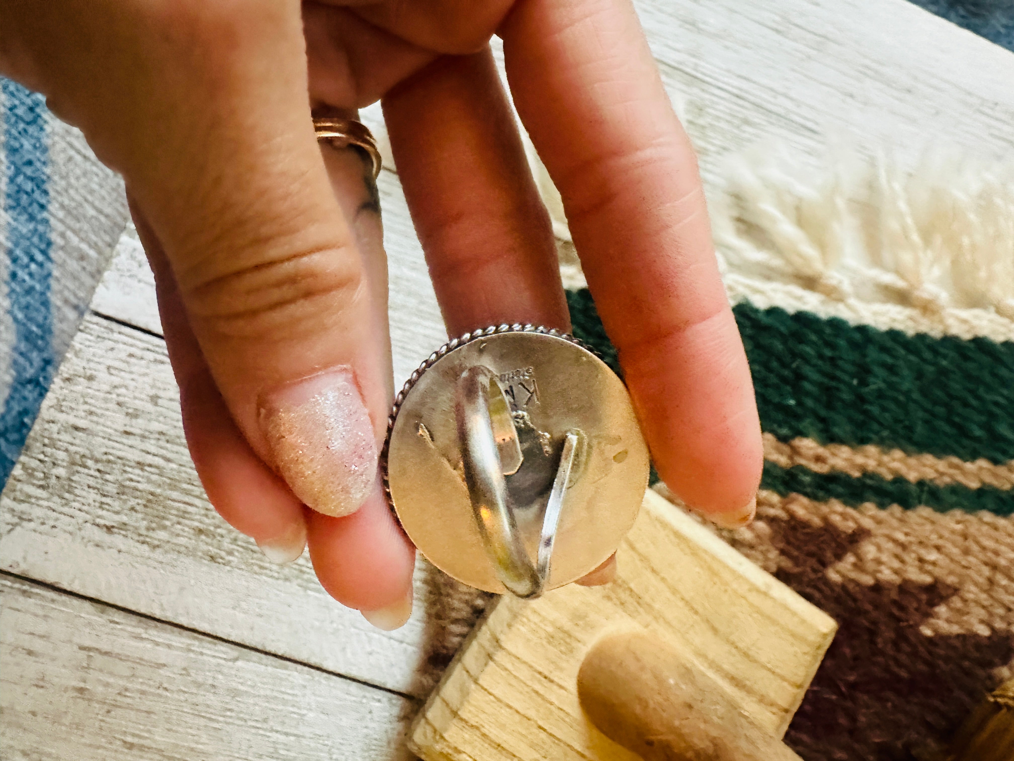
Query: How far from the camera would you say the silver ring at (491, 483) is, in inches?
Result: 4.9 in
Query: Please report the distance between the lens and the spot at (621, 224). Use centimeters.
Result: 15.1 cm
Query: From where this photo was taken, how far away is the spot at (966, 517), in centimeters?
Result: 17.9 cm
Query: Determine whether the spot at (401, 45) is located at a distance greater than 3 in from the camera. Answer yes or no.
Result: Yes
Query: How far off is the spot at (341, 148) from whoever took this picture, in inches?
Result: 6.4 in
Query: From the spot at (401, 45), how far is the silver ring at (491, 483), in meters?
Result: 0.074 m
